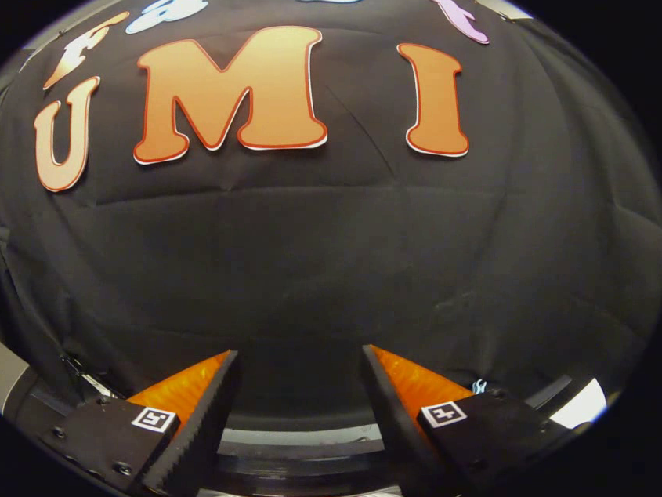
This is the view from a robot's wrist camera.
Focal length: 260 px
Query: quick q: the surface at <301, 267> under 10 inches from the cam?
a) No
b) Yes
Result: a
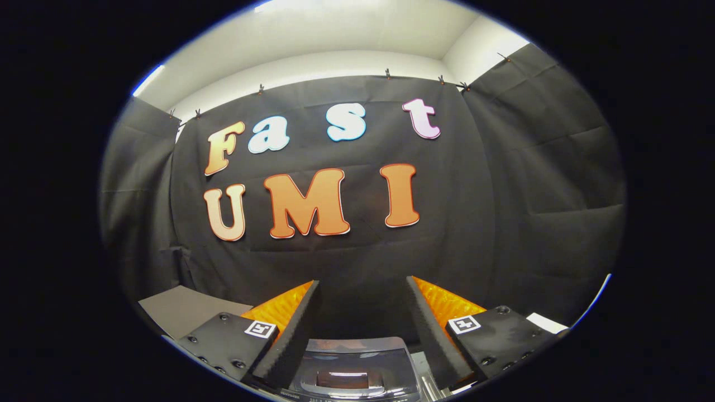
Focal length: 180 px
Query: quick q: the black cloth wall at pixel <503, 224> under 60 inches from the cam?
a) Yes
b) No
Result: a
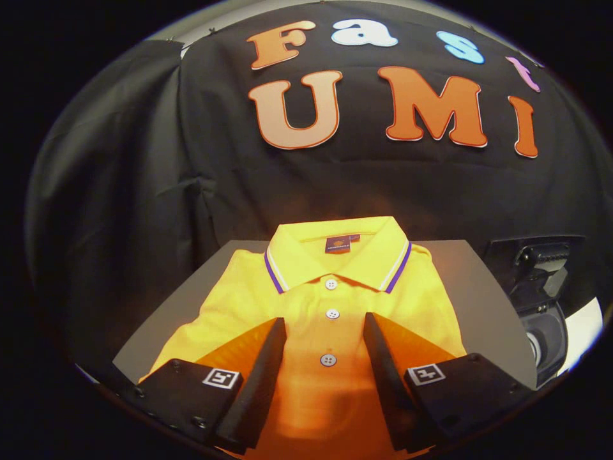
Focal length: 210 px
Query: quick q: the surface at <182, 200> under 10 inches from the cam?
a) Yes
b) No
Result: b
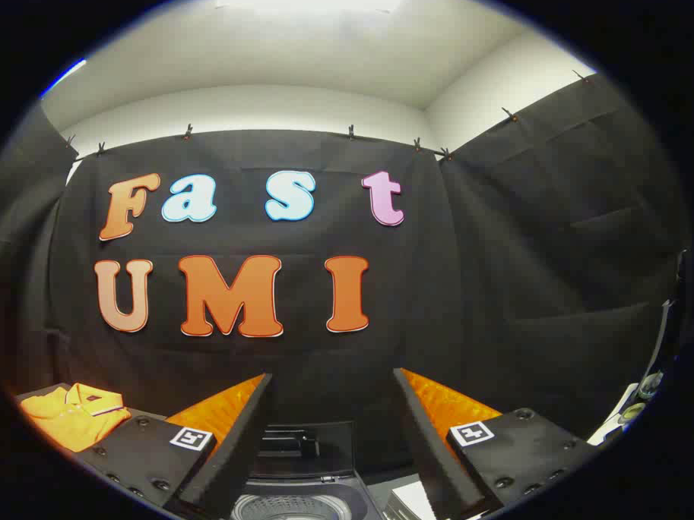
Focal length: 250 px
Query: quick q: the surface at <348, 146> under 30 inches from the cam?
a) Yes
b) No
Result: b
